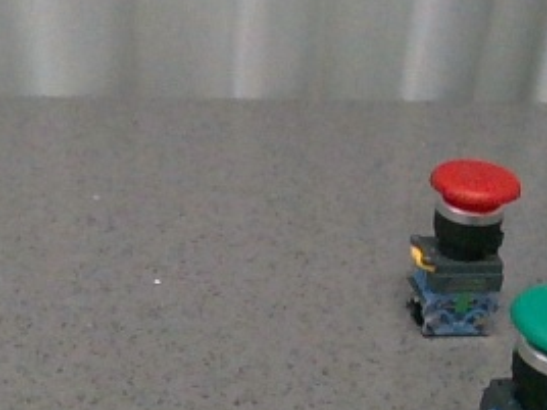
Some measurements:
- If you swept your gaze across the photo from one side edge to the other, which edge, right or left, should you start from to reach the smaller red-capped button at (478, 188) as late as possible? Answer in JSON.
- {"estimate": "left"}
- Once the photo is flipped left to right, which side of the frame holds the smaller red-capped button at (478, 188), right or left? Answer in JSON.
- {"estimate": "left"}
